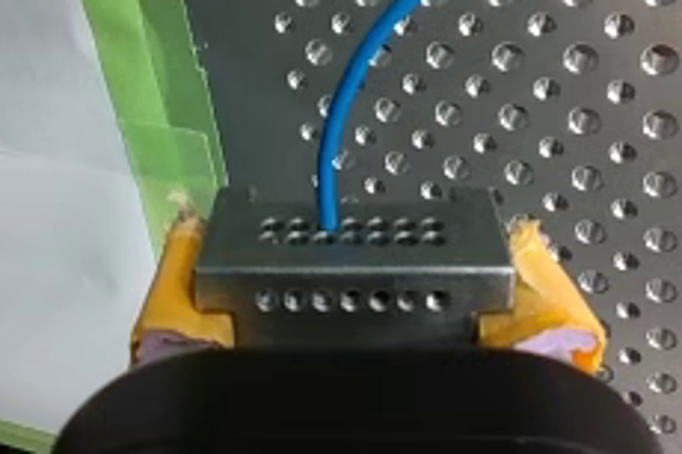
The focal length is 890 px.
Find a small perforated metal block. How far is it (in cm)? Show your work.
Position in the image: (386, 283)
Edges: (197, 268), (511, 268)
Apparent span = 511 - 197 = 314 px
Physical span ≈ 4.0 cm
Depth = focal length × physical span / apparent span = 890 × 4.0 / 314 = 11.3 cm
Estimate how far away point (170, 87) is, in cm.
31.3
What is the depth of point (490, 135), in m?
0.271
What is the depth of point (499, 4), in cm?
24.6
